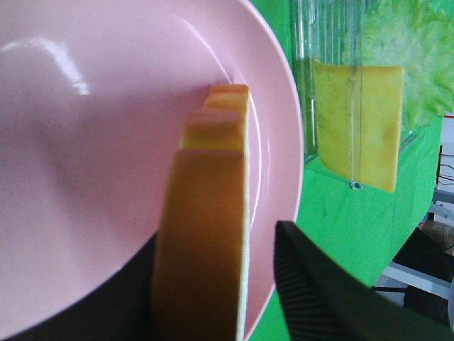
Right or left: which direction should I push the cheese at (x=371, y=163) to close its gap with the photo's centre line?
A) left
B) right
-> A
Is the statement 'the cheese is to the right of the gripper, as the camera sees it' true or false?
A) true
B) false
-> A
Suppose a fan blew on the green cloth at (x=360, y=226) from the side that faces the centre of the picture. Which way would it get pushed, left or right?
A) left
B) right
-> B
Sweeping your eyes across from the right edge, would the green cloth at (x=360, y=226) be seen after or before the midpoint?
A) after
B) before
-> B
